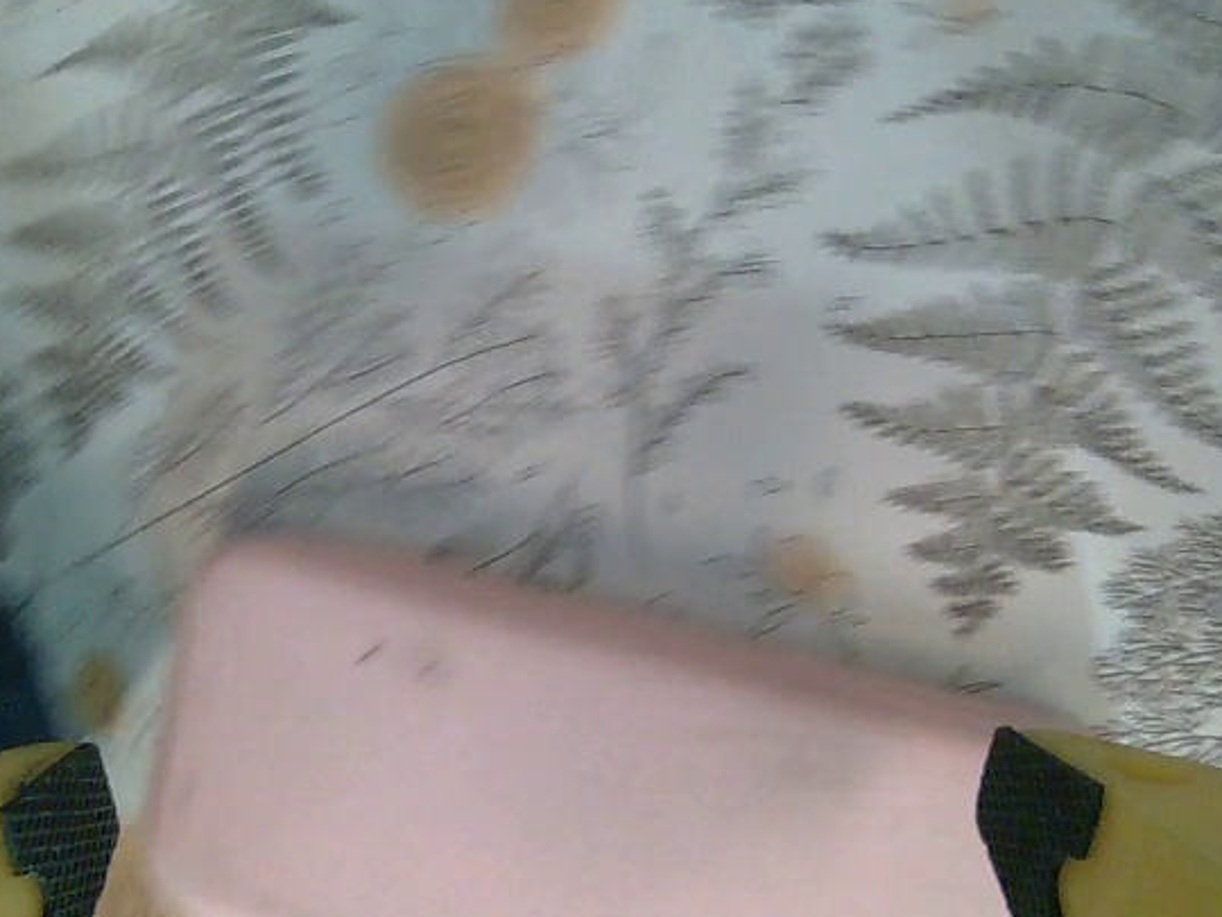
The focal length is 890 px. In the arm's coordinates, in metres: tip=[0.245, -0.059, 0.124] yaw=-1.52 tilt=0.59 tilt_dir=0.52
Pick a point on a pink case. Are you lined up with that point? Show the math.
Pink case: at (575, 761)
Spot straight below the gripper: (662, 655)
Gap right in the picture ~ -0.017 m
Gap up in the picture ~ -0.020 m
Picture right, in the arm's axes = (cos(yaw), sin(yaw)) = (cos(-1.52), sin(-1.52)) = (0.051, -0.999)
Picture up, in the arm's axes = (-sin(yaw), cos(yaw)) = (0.999, 0.051)
Move = gap right * picture right + gap up * picture up = -0.017 * (0.051, -0.999) + (-0.020) * (0.999, 0.051) = (-0.021, 0.016) m
New position = tip + move = (0.245, -0.059) + (-0.021, 0.016) = (0.224, -0.043) m
Distance to move = sqrt((-0.021)**2 + 0.016**2) = 0.026 m
Lined up (within 0.02 m)? 0.026 >= 0.02, so no
